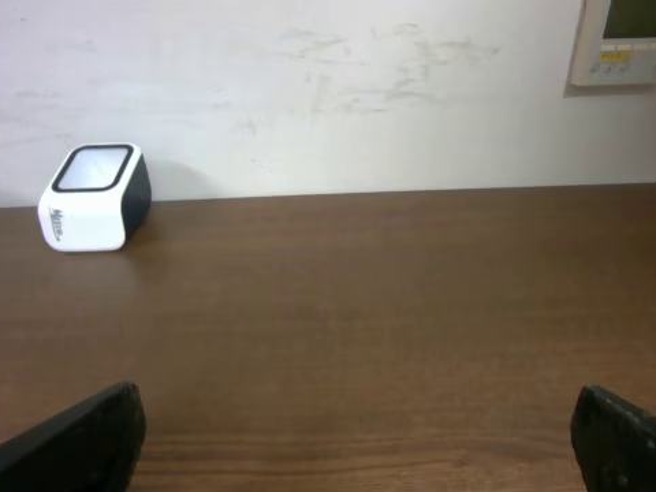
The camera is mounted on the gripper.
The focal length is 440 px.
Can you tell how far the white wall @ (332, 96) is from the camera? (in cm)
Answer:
57.4 centimetres
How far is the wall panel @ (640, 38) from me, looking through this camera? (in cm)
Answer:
54.0 centimetres
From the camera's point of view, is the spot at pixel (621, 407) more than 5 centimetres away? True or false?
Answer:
true
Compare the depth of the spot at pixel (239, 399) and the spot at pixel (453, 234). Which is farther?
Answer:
the spot at pixel (453, 234)
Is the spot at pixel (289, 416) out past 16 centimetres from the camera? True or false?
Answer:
true
